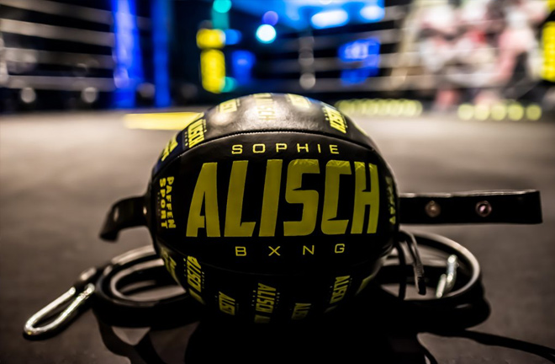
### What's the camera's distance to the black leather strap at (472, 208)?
~452 mm

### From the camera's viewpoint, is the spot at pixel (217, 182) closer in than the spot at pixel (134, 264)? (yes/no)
yes

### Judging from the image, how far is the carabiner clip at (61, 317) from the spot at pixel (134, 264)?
~80 mm

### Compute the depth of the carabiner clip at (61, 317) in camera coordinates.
~441 mm

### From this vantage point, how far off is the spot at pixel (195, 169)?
~394 mm

